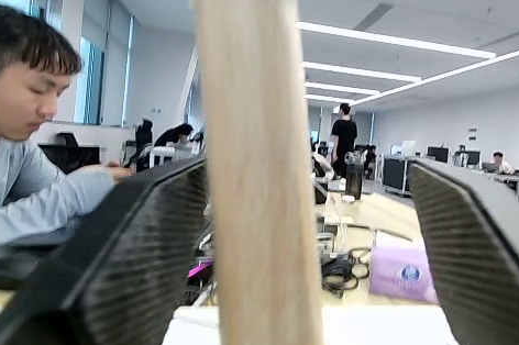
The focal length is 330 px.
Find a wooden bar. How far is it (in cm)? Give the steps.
Pixel: (282, 276)
Opposite edges: (214, 204), (311, 196)
Span in the image = sqrt((311 - 214)^2 + (204 - 196)^2) = 97 px
Actual span: about 2.0 cm
Distance from the camera = focal length * actual span / span in the image = 330 * 2.0 / 97 = 6.8 cm
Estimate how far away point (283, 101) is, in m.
0.071
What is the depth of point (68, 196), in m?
0.608
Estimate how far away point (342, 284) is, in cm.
52.9
